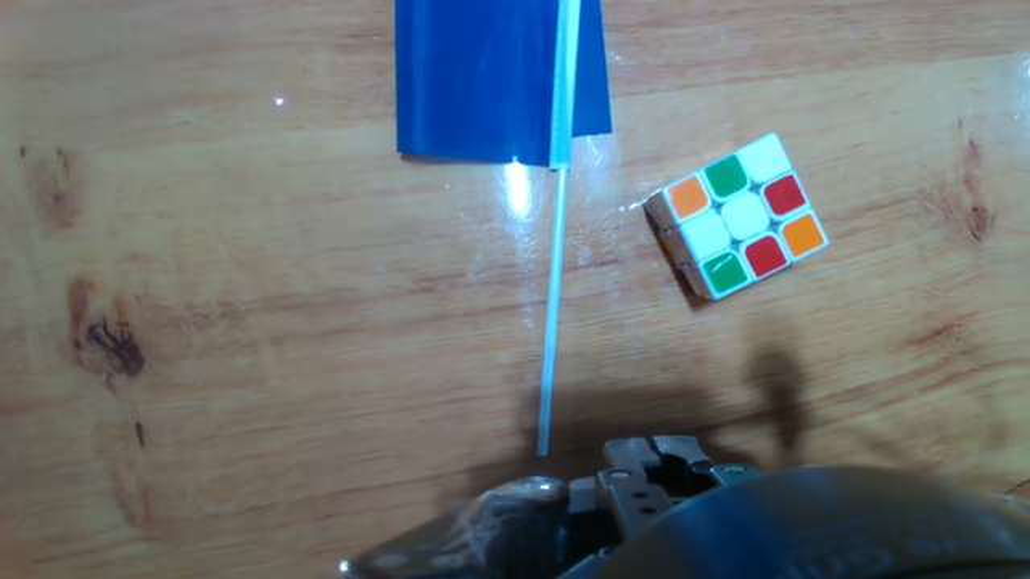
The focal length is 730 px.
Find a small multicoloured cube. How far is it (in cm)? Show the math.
Location: (734, 216)
Edges: (708, 166), (764, 277)
Size in pixels = sqrt((764 - 708)^2 + (277 - 166)^2) = 124 px
True size ≈ 5.4 cm
Depth = focal length * true size / size in pixels = 730 * 5.4 / 124 = 31.8 cm
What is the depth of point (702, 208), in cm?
31.8
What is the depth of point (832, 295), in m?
0.374
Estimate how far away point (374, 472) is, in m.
0.382
